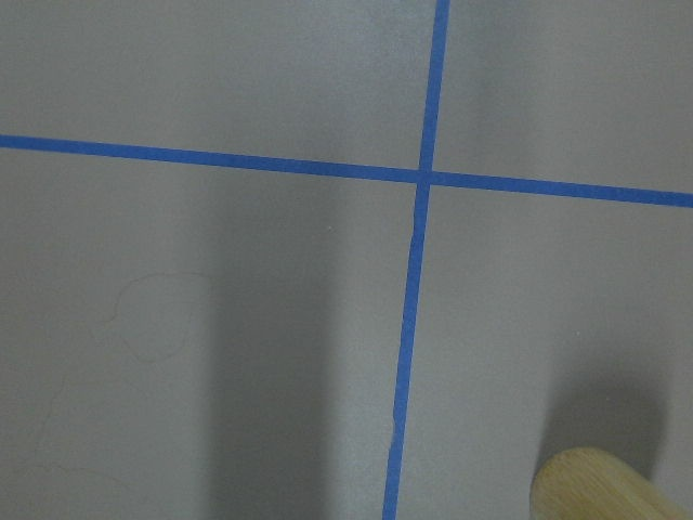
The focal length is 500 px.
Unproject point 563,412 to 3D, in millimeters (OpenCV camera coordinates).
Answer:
(158, 113, 367)

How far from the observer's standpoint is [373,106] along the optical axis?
378 mm

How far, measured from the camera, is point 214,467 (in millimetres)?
387

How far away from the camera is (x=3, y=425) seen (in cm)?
40.0

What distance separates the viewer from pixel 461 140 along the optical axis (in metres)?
0.373

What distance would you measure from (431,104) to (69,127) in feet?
0.930

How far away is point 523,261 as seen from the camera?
370mm

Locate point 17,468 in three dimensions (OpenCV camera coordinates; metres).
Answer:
(-0.265, 0.169, 0.399)

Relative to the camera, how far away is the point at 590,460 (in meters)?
0.342

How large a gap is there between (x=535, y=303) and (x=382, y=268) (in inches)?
4.54

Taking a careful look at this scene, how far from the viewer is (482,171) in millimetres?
372

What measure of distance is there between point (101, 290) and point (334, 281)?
18.4cm

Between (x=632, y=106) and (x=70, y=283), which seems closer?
(x=632, y=106)

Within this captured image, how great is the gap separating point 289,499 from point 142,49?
367 mm

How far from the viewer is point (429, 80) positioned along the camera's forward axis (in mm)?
374

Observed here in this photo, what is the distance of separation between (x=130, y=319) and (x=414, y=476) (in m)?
0.249

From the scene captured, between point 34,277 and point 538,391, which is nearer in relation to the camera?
point 538,391

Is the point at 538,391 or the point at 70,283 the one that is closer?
the point at 538,391

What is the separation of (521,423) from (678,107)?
0.256m

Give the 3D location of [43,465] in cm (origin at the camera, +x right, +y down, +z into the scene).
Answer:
(-24.2, 16.5, 39.8)

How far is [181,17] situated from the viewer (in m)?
0.389
